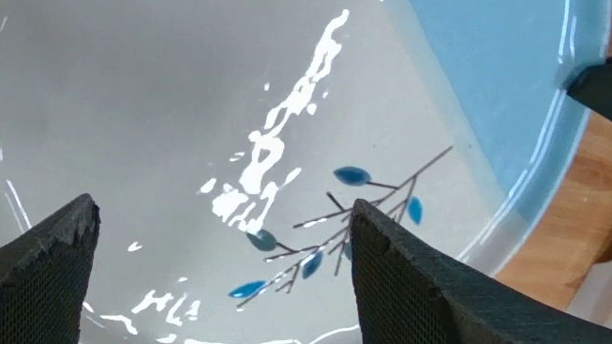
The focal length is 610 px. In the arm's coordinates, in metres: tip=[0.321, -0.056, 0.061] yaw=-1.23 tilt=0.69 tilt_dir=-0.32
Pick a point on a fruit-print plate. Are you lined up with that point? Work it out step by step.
Fruit-print plate: pixel (284, 22)
Where the gripper would land if lowered straight down: (151, 148)
Gap right in the image ~ 0.044 m
Gap up in the image ~ 0.036 m
Image right, in the arm's axes = (cos(yaw), sin(yaw)) = (cos(-1.23), sin(-1.23)) = (0.334, -0.942)
Image up, in the arm's axes = (-sin(yaw), cos(yaw)) = (0.942, 0.334)
Move = gap right * image right + gap up * image up = 0.044 * (0.334, -0.942) + 0.036 * (0.942, 0.334) = (0.049, -0.029) m
New position = tip + move = (0.321, -0.056) + (0.049, -0.029) = (0.370, -0.085) m
Distance to move = sqrt(0.049**2 + (-0.029)**2) = 0.057 m
Lined up (within 0.02 m)? 0.057 >= 0.02, so no
